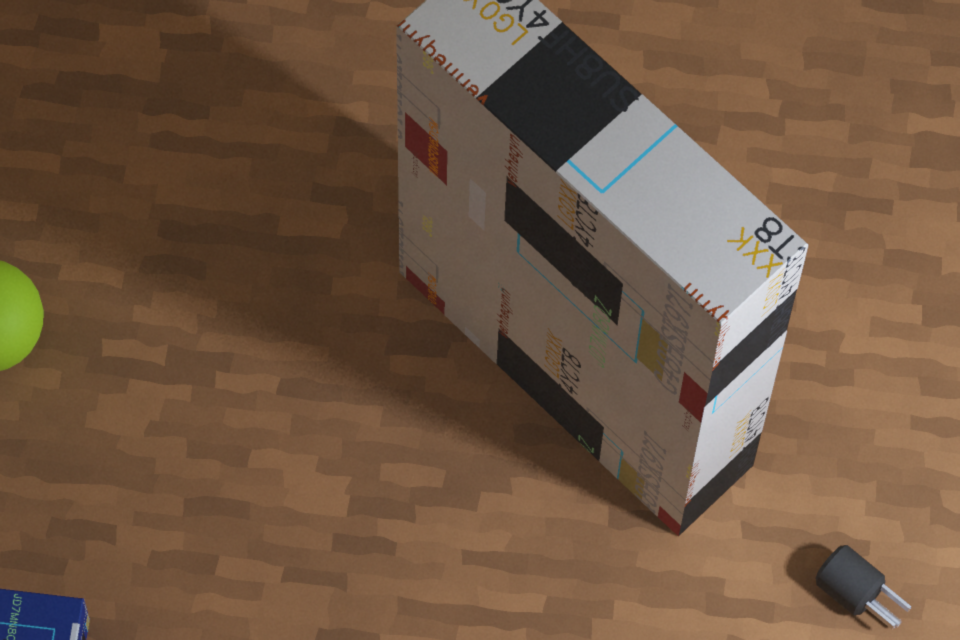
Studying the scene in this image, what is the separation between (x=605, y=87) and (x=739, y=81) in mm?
342

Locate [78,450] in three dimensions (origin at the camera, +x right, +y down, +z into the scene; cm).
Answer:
(-21.3, 6.9, 192.6)

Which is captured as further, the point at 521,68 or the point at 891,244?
the point at 891,244

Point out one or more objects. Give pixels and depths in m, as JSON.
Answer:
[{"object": "plug", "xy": [857, 585], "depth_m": 1.875}]

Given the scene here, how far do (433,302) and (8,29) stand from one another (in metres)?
0.289

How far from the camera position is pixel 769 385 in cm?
181.3

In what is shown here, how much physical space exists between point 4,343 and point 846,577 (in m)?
0.455

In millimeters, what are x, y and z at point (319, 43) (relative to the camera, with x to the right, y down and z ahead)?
(-89, -154, 2020)

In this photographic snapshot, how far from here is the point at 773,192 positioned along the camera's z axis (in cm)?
199.0

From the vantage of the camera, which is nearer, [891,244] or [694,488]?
[694,488]

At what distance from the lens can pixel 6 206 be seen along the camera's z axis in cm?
198.0

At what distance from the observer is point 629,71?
2017 mm

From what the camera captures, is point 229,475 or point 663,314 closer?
point 663,314

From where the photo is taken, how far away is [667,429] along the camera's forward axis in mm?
1803

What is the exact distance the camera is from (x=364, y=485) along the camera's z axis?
6.304 ft

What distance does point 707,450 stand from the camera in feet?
5.945

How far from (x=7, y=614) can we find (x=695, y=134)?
464mm

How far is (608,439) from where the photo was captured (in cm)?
188.8
